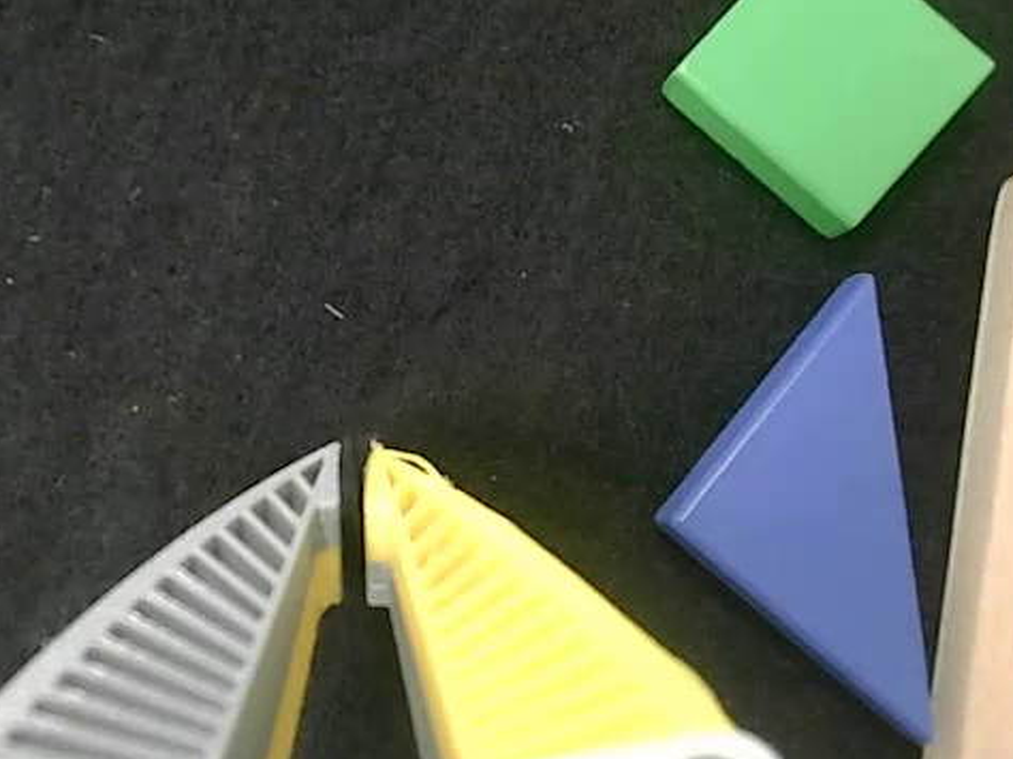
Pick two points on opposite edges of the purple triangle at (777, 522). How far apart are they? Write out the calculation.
True size ≈ 3.3 cm
Endpoints: (672, 537), (905, 505)
Size in pixels = sqrt((905 - 672)^2 + (537 - 505)^2) = 235 px
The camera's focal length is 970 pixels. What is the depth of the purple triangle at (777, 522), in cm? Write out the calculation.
Distance from the camera = focal length * true size / size in pixels = 970 * 3.3 / 235 = 13.6 cm
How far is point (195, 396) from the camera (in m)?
0.139
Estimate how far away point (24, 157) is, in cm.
14.3
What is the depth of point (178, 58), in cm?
14.5
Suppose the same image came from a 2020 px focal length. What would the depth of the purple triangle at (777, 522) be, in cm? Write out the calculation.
Distance from the camera = focal length * true size / size in pixels = 2020 * 3.3 / 235 = 28.4 cm
